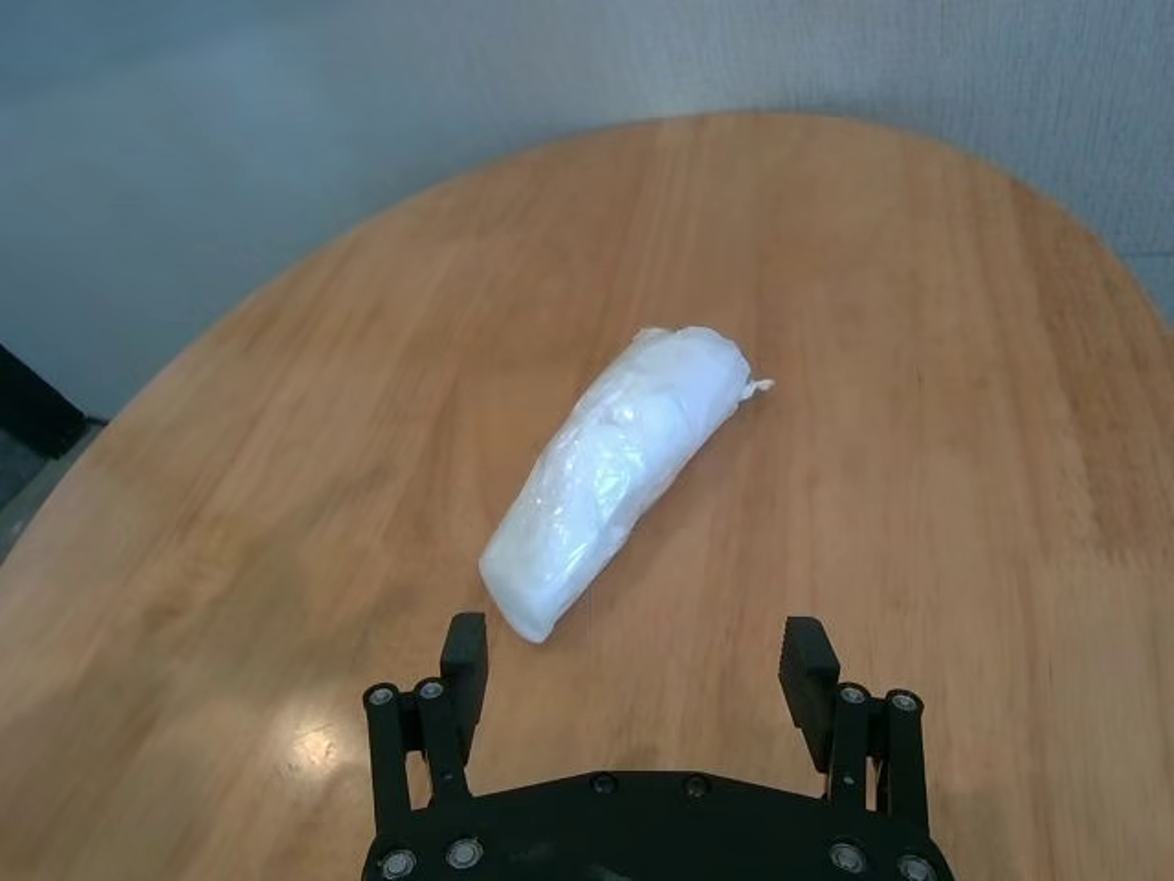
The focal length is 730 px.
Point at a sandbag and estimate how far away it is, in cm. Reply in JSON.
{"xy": [617, 478], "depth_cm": 25.8}
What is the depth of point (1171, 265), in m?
0.426
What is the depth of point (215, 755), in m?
0.283
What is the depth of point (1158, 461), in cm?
22.6
